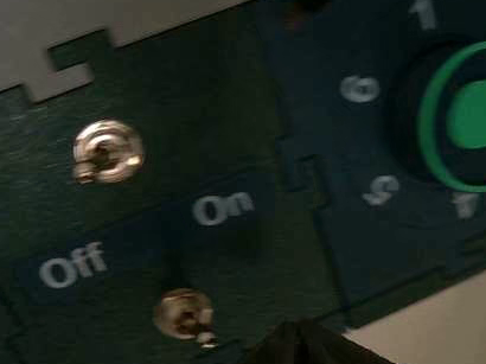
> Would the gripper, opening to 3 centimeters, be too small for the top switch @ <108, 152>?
nope
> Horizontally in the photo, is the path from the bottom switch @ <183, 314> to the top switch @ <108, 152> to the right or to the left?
left
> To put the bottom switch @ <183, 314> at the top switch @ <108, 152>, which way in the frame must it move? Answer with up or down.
up
